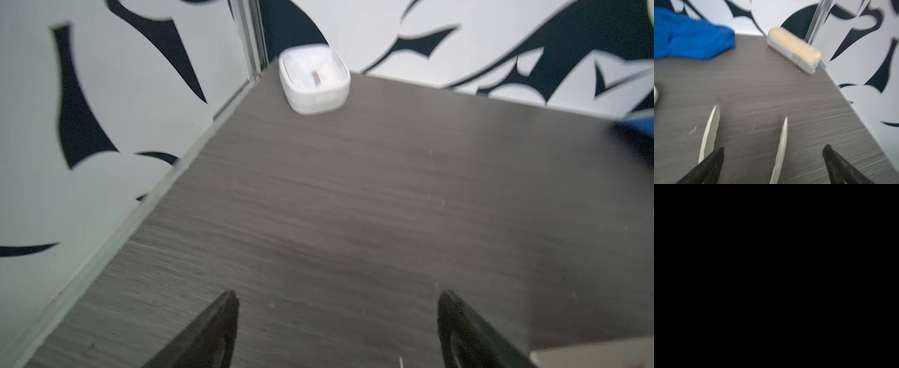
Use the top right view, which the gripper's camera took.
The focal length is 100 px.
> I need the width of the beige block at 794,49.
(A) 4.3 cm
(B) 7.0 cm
B
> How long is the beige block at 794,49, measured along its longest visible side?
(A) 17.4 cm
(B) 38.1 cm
A
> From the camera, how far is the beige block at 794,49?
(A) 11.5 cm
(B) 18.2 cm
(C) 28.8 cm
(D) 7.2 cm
C
